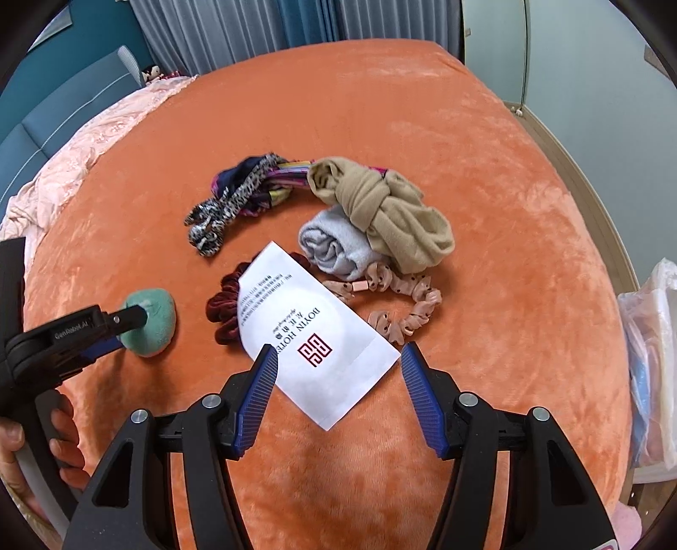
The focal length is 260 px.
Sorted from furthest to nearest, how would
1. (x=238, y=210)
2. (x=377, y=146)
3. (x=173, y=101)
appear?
(x=173, y=101)
(x=377, y=146)
(x=238, y=210)

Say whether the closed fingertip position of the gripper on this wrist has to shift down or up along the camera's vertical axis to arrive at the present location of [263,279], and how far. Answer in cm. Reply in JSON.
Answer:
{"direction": "up", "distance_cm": 4.0}

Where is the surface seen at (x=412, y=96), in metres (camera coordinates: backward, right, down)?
(-0.382, 0.134, -0.348)

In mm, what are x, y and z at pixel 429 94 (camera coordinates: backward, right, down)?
(-384, 170, -363)

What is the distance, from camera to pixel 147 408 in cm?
16.5

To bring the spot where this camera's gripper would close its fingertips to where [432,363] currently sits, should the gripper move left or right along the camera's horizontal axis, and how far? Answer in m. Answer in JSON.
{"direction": "right", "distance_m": 0.060}

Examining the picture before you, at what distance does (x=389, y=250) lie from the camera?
17.1cm

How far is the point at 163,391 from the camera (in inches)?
6.81

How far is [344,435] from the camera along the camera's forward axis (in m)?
0.146

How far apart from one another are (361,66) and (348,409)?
0.782m

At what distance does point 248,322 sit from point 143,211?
13.30 inches

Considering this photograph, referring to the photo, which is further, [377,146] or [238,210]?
[377,146]

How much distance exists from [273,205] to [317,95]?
34.7cm

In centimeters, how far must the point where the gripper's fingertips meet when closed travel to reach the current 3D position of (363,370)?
3.3

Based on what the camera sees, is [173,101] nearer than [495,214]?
No

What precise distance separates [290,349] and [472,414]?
113 millimetres

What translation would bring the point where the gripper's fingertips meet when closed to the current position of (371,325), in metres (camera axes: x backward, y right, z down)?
(-0.042, 0.020, -0.009)

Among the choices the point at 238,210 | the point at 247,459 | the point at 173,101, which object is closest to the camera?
the point at 247,459

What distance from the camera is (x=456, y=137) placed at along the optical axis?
293mm

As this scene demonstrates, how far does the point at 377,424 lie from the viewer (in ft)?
0.481

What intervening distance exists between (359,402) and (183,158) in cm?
50.4

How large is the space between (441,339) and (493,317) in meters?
0.046

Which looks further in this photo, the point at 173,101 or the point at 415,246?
the point at 173,101

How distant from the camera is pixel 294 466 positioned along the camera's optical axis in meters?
0.137

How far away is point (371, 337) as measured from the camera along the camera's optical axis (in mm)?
158

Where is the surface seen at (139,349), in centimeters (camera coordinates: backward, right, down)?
(-17.5, -17.5, 5.7)

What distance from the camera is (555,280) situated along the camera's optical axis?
6.82 inches
